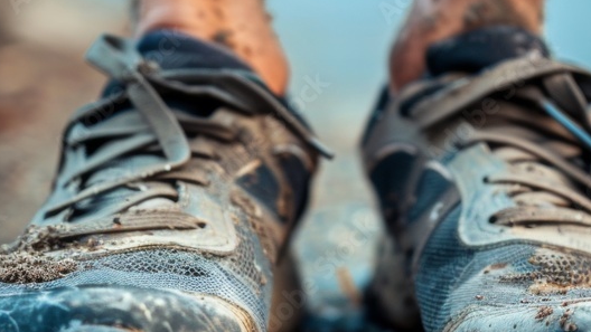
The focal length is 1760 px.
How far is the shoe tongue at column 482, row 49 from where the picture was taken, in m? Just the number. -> 0.813
